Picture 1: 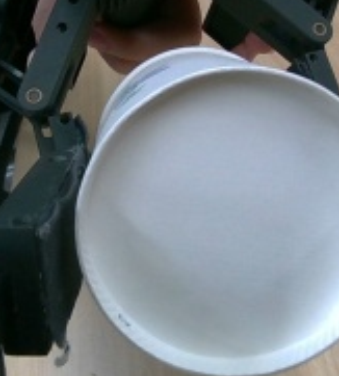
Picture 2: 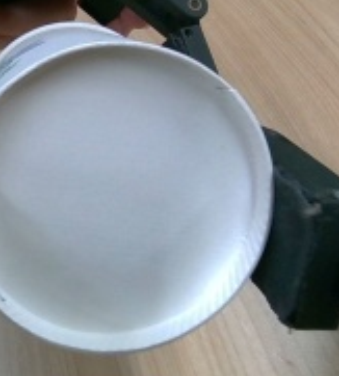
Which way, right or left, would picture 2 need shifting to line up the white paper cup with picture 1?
Right.
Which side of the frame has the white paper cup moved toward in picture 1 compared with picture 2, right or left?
Right.
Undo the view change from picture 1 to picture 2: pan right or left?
Left.
